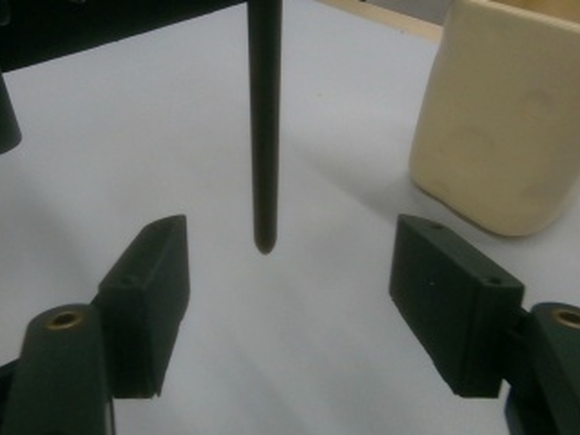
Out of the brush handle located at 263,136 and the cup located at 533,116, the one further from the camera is the cup.
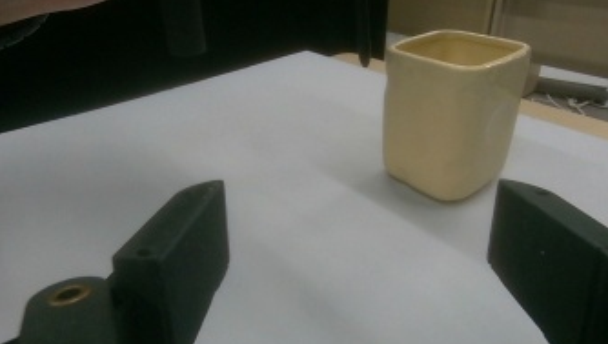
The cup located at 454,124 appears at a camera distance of 268 millimetres.
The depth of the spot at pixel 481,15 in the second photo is 1550 millimetres.
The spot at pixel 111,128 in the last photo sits 466 millimetres from the camera.
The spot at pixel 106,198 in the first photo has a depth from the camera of 248 millimetres.
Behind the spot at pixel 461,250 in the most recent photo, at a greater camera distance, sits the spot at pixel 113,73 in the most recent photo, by 500 millimetres.
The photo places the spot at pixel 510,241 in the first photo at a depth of 233 millimetres.
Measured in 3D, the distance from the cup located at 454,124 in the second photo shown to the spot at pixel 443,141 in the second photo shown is 15 millimetres.
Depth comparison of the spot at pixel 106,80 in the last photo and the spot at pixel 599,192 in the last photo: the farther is the spot at pixel 106,80 in the last photo.
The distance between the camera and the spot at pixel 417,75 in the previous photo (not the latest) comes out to 365 millimetres.
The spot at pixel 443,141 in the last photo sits 279 millimetres from the camera.
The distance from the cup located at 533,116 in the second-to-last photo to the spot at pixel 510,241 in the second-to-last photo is 80 millimetres.
